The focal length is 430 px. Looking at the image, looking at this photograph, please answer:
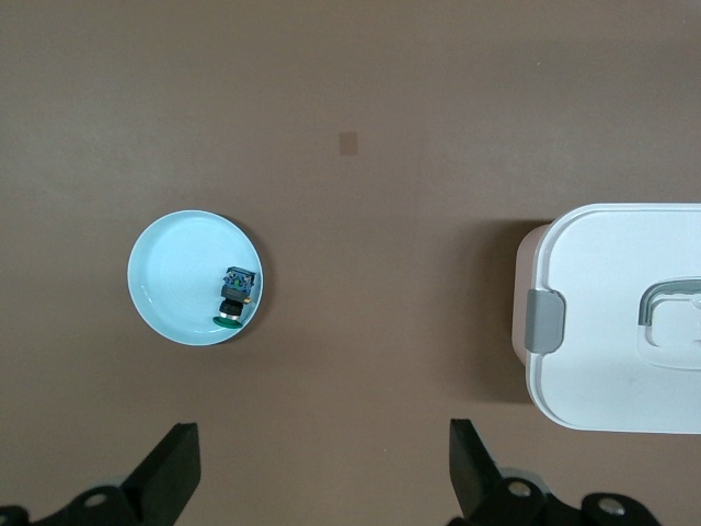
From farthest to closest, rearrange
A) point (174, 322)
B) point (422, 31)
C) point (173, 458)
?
point (174, 322), point (422, 31), point (173, 458)

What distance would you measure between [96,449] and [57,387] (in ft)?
0.359

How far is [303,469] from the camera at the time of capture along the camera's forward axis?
62.0cm

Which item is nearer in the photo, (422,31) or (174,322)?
(422,31)

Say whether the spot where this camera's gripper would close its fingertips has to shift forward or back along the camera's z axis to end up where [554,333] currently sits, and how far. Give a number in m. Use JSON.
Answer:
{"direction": "forward", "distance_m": 0.266}

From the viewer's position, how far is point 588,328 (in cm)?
43.2

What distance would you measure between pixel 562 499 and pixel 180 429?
0.657m

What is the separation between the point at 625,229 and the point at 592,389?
0.167m

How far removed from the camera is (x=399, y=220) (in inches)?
22.58

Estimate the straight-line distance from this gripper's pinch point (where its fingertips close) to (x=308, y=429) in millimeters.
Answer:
483

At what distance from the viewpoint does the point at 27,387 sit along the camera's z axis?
0.617 meters

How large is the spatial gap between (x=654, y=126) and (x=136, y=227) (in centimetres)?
70.7

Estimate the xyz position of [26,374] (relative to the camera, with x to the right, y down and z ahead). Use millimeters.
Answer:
(-478, 156, 615)

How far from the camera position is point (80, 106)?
1.863ft

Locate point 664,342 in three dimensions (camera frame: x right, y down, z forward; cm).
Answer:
(32.1, 7.7, 43.5)

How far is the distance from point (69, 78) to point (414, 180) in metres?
0.482

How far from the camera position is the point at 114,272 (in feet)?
1.947

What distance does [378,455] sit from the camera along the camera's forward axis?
614 millimetres

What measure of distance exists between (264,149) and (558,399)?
0.463m

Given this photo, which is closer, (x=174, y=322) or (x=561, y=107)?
(x=561, y=107)

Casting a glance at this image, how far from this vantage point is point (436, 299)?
585 mm

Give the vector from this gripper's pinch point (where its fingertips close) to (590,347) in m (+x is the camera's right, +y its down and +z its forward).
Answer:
(0.254, 0.020, 0.270)

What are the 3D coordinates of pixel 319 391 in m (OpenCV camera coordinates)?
(-0.049, 0.177, 0.605)

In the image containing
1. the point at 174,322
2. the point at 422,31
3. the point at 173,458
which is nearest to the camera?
the point at 173,458

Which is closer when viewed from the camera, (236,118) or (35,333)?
(236,118)

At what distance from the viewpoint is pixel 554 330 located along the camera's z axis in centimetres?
43.0

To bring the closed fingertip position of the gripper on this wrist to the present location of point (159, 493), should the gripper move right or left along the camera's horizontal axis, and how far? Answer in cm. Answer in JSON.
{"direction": "left", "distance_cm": 4.5}
